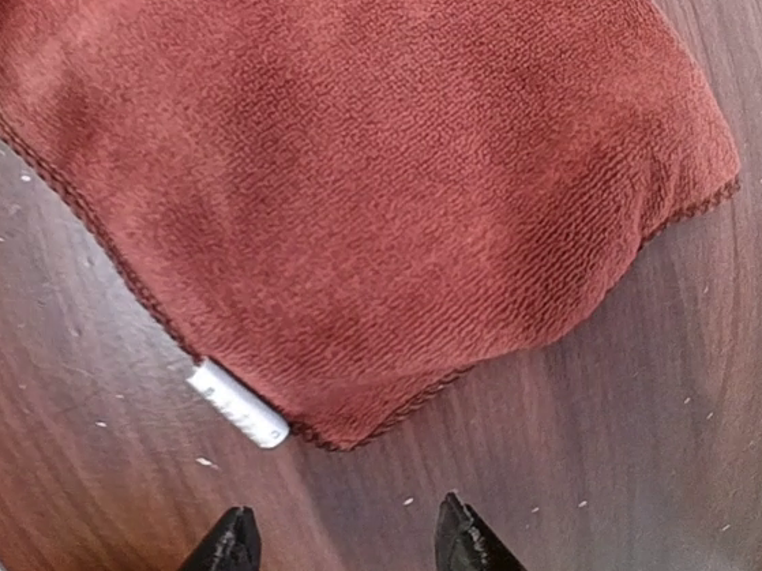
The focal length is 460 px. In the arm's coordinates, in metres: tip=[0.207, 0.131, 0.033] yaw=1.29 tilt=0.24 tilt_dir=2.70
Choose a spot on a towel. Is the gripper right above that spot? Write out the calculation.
Towel: at (367, 176)
Spot straight below the gripper: (345, 467)
Offset right in the image ≈ 0.007 m
Offset up in the image ≈ 0.075 m
Image right, in the arm's axes = (cos(yaw), sin(yaw)) = (cos(1.29), sin(1.29)) = (0.277, 0.961)
Image up, in the arm's axes = (-sin(yaw), cos(yaw)) = (-0.961, 0.277)
Move = offset right × image right + offset up × image up = 0.007 × (0.277, 0.961) + 0.075 × (-0.961, 0.277) = (-0.070, 0.028) m
Goal = tip + move = (0.207, 0.131) + (-0.070, 0.028) = (0.137, 0.159) m
Distance to move = √((-0.070)² + 0.028²) = 0.075 m
Lined up (within 0.02 m)? 0.075 ≥ 0.02, so no
